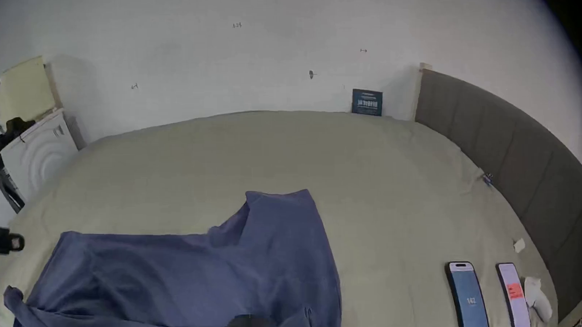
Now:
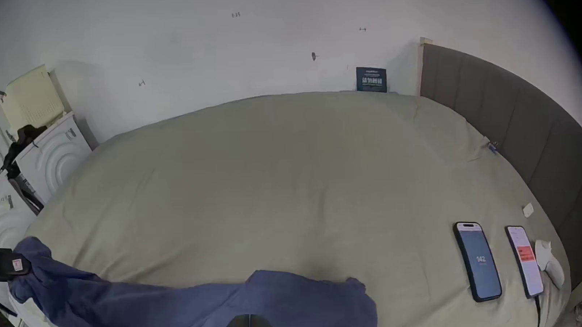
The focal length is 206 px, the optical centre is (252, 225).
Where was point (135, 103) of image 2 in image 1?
[127, 106]
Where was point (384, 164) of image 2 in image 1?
[377, 194]
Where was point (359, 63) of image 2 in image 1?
[356, 85]
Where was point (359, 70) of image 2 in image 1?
[355, 91]
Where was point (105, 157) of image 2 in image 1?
[92, 158]
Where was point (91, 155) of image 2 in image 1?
[77, 155]
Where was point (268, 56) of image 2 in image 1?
[266, 70]
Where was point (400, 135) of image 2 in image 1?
[394, 163]
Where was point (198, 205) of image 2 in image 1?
[179, 226]
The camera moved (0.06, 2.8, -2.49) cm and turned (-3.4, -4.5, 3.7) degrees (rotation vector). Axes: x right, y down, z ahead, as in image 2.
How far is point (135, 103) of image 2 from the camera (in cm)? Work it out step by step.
Match in image 1: (127, 106)
Lens distortion: too large to triangulate
Depth by eye ≈ 104.1 cm
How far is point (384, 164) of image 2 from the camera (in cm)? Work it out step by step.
Match in image 1: (377, 194)
Lens distortion: too large to triangulate
Depth by eye ≈ 38.6 cm
